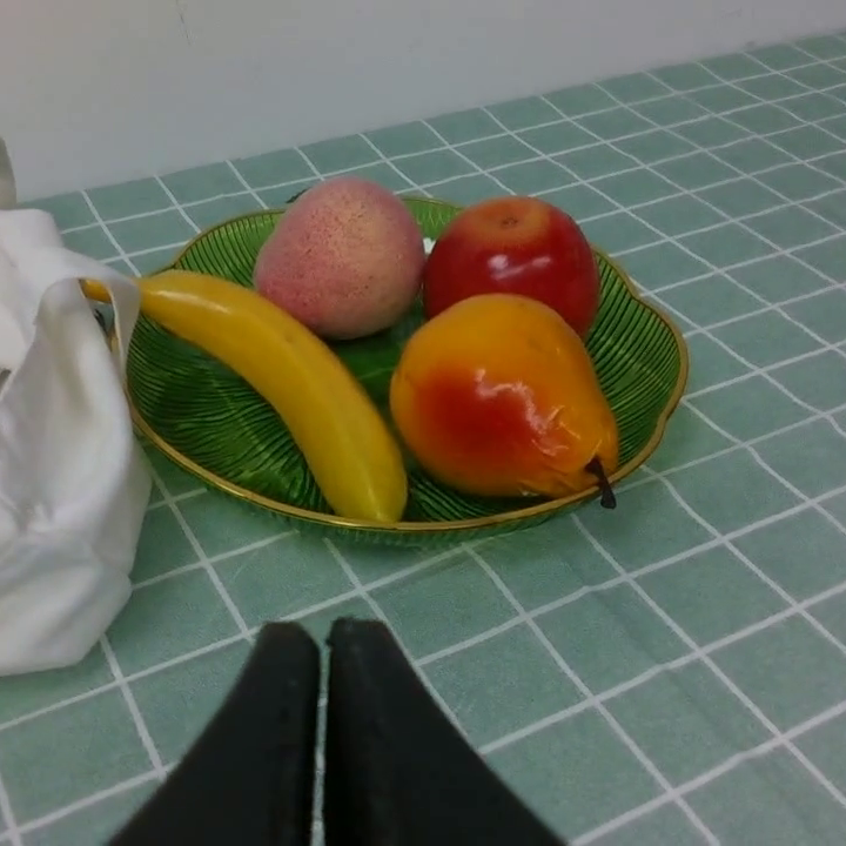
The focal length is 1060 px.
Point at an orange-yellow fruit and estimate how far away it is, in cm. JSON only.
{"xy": [504, 421], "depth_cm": 38.9}
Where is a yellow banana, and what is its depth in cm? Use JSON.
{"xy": [201, 307], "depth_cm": 47.2}
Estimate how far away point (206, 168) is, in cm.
66.9
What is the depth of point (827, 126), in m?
0.73
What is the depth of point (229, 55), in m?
0.64
